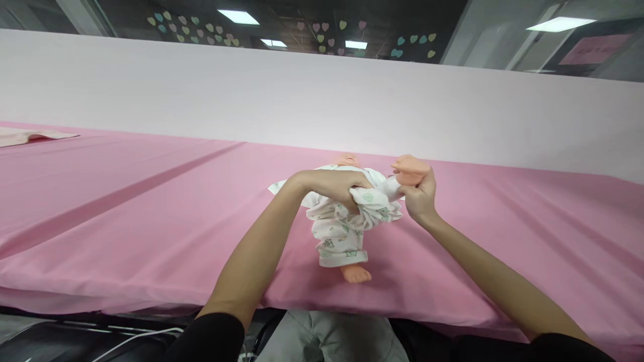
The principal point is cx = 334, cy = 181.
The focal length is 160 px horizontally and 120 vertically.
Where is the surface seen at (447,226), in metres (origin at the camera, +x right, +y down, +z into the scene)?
(0.170, 0.090, 0.236)

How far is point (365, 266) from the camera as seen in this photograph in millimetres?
282

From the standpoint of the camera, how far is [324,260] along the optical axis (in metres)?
0.257

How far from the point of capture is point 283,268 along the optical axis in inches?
10.56

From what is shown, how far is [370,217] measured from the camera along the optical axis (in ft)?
0.766

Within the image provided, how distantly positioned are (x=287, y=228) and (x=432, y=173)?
24.7 centimetres

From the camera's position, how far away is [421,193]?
228 mm

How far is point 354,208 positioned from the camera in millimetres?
234

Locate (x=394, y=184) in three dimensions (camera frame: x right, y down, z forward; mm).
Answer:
(106, 6, 277)

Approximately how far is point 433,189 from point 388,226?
187 mm

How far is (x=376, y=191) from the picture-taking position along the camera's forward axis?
8.56 inches

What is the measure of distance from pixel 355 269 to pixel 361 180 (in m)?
0.184

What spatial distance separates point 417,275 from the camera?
11.00 inches

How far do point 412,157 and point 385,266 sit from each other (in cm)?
25.7

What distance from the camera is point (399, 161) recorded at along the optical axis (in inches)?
9.26

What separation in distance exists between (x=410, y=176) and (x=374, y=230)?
20.2cm

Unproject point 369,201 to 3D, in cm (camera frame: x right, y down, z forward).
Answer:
(4.7, 3.6, 20.8)
